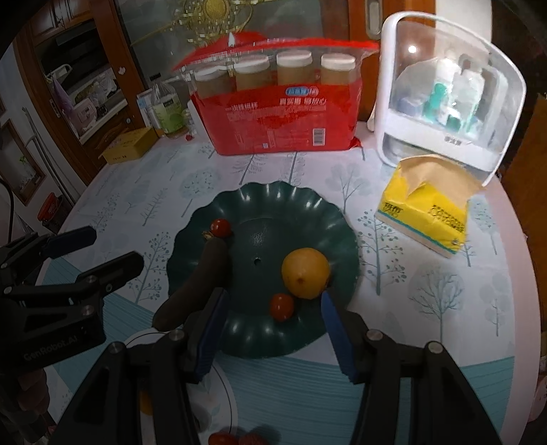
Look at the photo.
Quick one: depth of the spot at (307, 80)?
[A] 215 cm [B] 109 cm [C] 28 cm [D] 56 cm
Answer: [C] 28 cm
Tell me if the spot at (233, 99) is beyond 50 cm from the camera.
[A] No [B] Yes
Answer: [A] No
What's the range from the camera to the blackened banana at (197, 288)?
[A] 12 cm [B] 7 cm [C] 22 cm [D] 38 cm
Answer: [C] 22 cm
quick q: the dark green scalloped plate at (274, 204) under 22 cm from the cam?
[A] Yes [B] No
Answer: [B] No
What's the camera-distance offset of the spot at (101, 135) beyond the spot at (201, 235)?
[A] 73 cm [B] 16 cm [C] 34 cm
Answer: [A] 73 cm
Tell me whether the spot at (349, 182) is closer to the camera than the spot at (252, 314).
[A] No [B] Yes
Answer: [A] No
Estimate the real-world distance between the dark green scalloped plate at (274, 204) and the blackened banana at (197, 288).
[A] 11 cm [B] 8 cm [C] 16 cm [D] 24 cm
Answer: [C] 16 cm
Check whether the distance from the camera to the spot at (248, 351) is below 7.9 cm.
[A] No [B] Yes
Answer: [A] No
